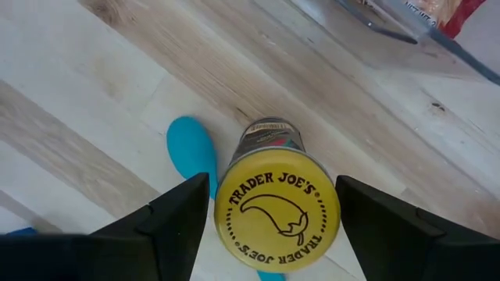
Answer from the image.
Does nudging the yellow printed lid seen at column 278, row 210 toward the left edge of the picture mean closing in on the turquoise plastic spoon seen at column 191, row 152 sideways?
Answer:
Yes
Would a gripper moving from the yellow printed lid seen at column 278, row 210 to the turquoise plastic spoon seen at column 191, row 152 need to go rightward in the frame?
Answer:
No
